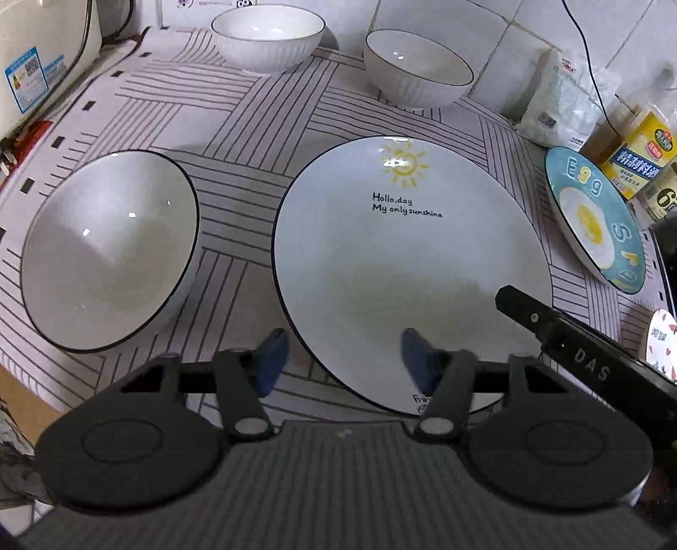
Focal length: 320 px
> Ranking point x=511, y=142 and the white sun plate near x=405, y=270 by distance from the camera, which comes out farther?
point x=511, y=142
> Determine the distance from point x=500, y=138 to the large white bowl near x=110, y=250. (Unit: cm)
around 40.6 cm
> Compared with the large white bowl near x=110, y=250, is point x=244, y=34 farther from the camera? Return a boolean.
true
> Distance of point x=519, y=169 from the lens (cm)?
around 31.2 cm
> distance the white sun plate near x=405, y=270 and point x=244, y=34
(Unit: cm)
around 30.8 cm
